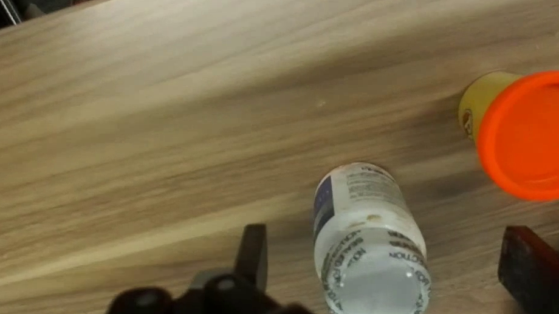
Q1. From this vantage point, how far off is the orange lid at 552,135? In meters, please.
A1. about 0.166 meters

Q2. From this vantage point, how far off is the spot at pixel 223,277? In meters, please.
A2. about 0.115 meters

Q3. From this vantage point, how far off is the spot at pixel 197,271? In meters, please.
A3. about 0.258 meters

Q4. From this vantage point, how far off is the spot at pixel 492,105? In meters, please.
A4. about 0.167 meters

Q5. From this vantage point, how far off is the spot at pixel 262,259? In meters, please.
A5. about 0.133 meters

